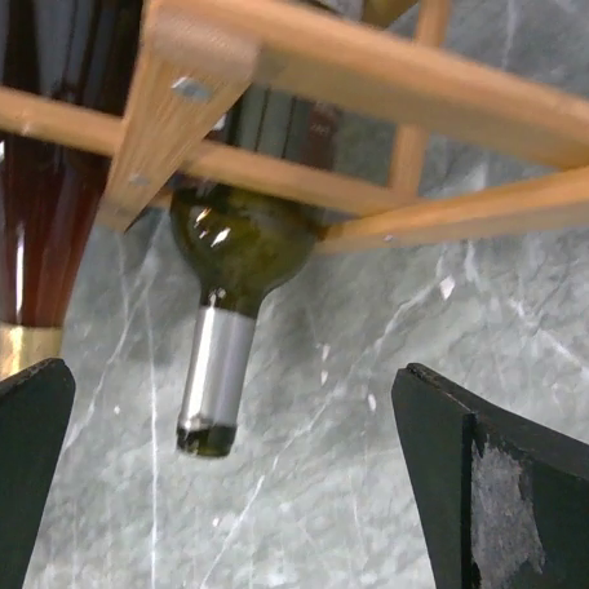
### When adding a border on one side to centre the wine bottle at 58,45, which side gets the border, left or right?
left

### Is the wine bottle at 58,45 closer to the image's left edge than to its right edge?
yes

